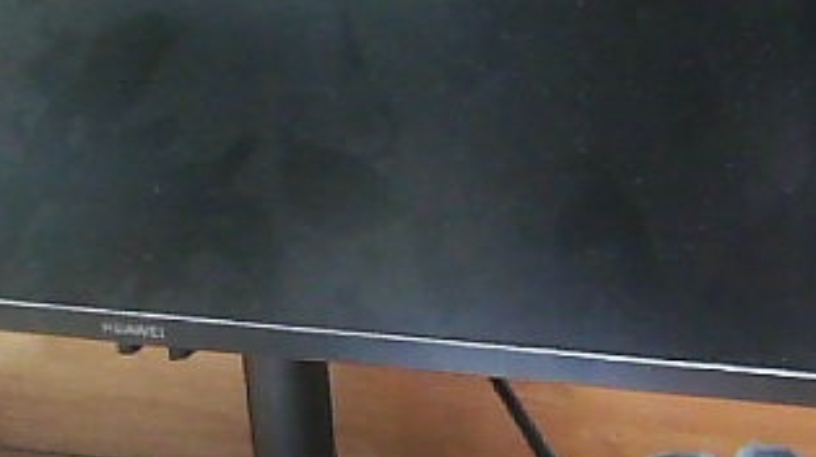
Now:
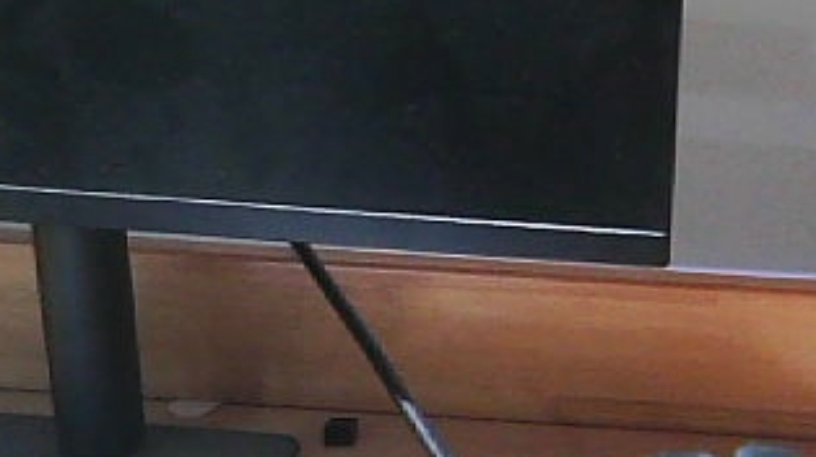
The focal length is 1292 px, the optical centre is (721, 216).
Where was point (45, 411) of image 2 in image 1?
out of view
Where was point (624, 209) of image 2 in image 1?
[797, 352]
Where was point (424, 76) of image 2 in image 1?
[605, 222]
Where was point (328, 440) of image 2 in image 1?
out of view
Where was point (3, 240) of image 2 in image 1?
hidden
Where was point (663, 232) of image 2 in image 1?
out of view
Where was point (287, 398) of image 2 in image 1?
out of view
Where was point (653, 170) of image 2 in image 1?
out of view
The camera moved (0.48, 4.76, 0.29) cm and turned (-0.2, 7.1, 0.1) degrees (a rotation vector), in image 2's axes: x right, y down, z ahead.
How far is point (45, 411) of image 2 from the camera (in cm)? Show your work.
In image 1: out of view, so can't triangulate
Estimated depth ≈ 64.7 cm
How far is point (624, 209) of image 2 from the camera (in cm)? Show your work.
In image 1: (797, 352)
Lens distortion: small
With the camera's turn undone = (797, 352) rotated by (0.2, -7.1, -0.1) degrees = (637, 347)
Shift in y = 347 - 209 = 138 px
Pixels from centre = 347 - 216 = 131 px
Depth = (focal length · move down - pixels from centre · move ahead) / shift = (1292 · 4.76 - 131 · 0.29) / 138 = (6149.92 - 37.99) / 138 = 6111.93 / 138 = 44.3 cm
